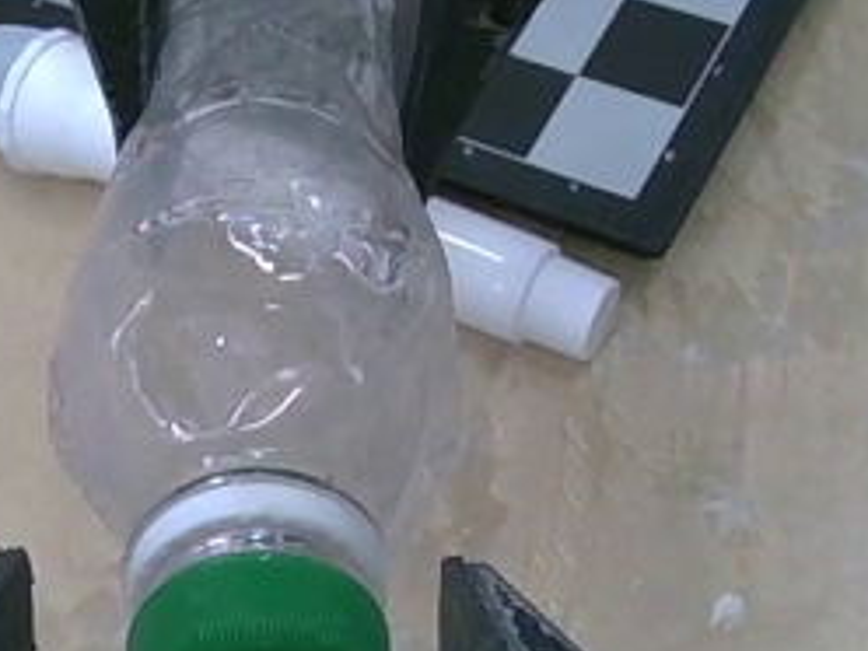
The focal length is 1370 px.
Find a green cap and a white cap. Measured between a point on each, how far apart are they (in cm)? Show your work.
Green cap: pixel (257, 649), depth ≈ 13.9 cm
White cap: pixel (29, 96), depth ≈ 44.2 cm
Offset in the image plane ≈ 14.5 cm
Depth offset = 44.2 - 13.9 = 30.3 cm
Distance = √(offset in the image plane² + depth offset²) = √(14.5² + 30.3²) = 33.6 cm
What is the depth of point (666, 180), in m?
0.40
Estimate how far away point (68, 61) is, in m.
0.45
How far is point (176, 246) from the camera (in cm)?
18.1
